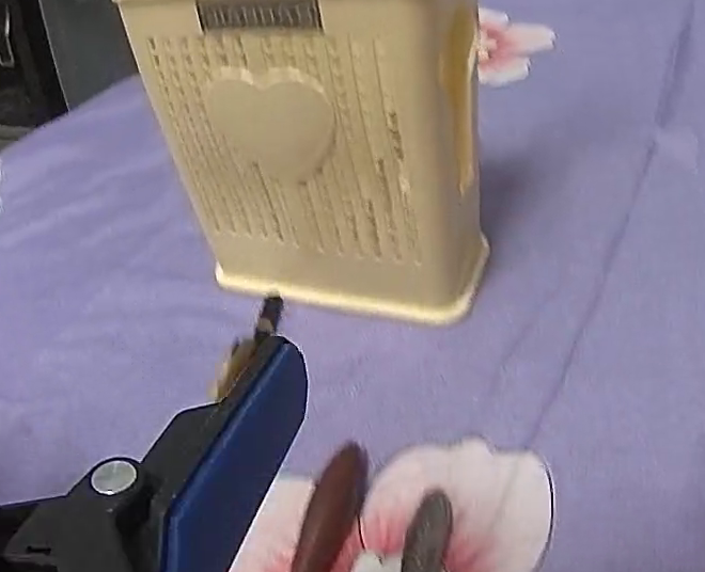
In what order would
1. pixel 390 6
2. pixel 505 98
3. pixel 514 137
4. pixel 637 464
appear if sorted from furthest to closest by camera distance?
1. pixel 505 98
2. pixel 514 137
3. pixel 637 464
4. pixel 390 6

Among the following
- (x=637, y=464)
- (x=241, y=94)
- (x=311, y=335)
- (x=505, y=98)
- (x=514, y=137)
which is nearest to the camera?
(x=637, y=464)

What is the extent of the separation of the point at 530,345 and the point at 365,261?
0.255 feet

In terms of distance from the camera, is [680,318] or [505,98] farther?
[505,98]

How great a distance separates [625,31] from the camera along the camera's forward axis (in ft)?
1.544

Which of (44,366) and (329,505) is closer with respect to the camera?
(329,505)

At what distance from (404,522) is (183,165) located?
0.175 metres

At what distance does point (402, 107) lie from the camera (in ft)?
0.715

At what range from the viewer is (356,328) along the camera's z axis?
29.7 cm

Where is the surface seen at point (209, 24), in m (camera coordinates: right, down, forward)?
(-0.056, -0.092, 0.225)

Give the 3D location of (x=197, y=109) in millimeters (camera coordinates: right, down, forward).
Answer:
(-66, -68, 258)

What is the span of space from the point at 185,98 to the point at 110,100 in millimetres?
318

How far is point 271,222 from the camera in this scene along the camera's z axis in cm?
28.9

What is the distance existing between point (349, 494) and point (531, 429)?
7.2cm

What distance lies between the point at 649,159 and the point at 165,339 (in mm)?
282

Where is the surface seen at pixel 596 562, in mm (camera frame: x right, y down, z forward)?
(73, 95, 194)

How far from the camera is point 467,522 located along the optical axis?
0.217 meters

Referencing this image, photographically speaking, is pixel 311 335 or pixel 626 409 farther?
pixel 311 335

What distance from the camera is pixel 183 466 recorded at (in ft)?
0.279

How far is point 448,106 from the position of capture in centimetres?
22.8

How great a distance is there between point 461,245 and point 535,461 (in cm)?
9.7

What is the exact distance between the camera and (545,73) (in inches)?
17.40

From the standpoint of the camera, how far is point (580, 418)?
0.236 meters
